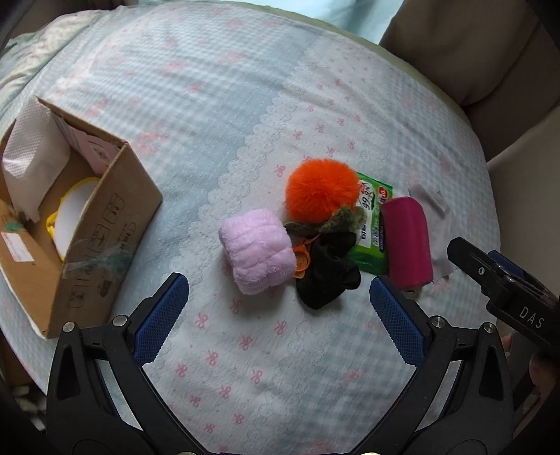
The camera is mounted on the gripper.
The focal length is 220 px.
Tell me the distance from the viewpoint to pixel <208, 75>. Reply in plain English.
Approximately 0.282 m.
Tell me the distance from the viewpoint to pixel <273, 326>. Reply in plain English.
Approximately 0.193 m.
Tell me the distance from the viewpoint to pixel <144, 187>. Reply in plain English.
Approximately 0.169 m.
Tell me the distance from the viewpoint to pixel <150, 79>. Reply in plain English.
Approximately 0.265 m.
Tell me the distance from the viewpoint to pixel <298, 146>. Reply in plain English.
Approximately 0.264 m.
Tell me the distance from the viewpoint to pixel <252, 222>. Reply in plain English.
Approximately 0.171 m.
How far off is pixel <403, 257> from whoever took this picture? Reply in plain English.
Around 0.197 m.
Length of the straight line joining pixel <298, 146> and pixel <150, 79>? Reply in plain English.
Best guess: 0.282 m.
